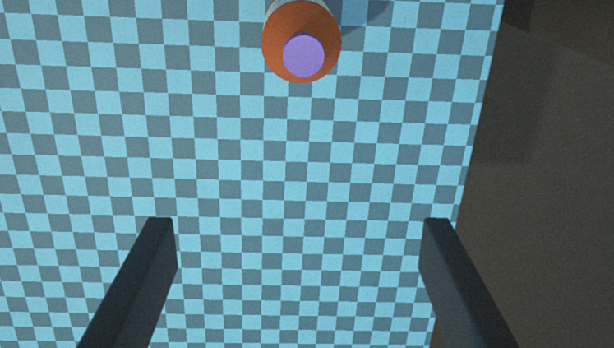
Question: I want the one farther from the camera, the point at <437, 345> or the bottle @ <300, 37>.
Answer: The point at <437, 345>.

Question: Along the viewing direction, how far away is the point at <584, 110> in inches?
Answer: 54.7 inches.

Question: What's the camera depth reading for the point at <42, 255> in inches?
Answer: 22.8 inches.

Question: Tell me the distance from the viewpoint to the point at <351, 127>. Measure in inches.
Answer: 20.6 inches.

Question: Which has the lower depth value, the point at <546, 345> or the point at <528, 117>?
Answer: The point at <528, 117>.

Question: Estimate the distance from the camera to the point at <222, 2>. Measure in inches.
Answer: 18.1 inches.

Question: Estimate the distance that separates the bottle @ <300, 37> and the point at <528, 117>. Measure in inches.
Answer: 48.5 inches.

